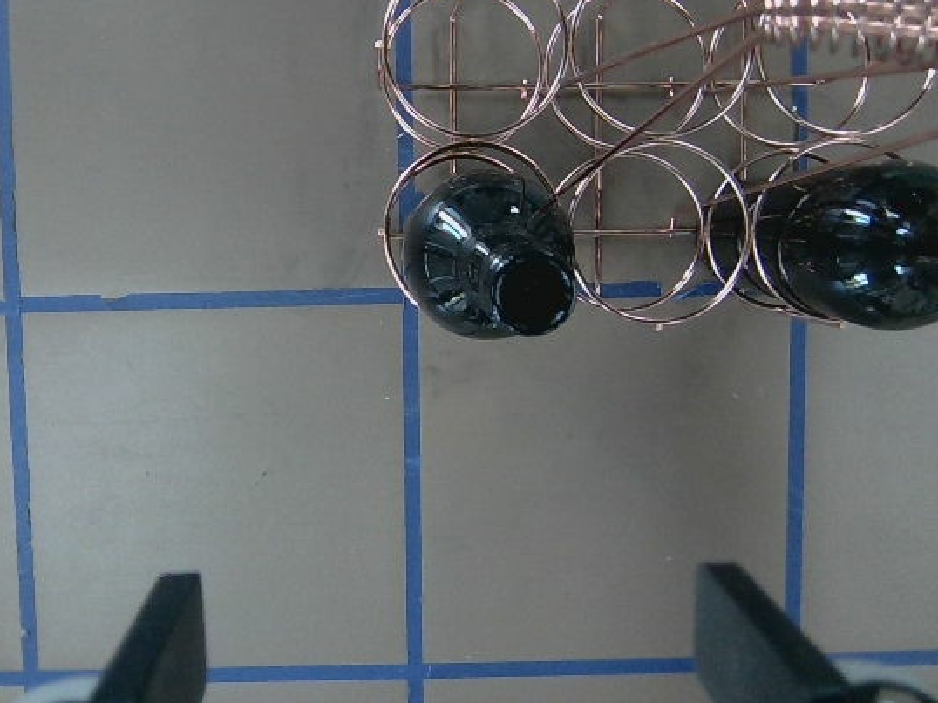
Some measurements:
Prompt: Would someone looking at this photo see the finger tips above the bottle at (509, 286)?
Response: No.

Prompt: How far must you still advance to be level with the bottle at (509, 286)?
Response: Estimated 0.084 metres.

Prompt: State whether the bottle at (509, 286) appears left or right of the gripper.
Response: It's right for the bottle at (509, 286).

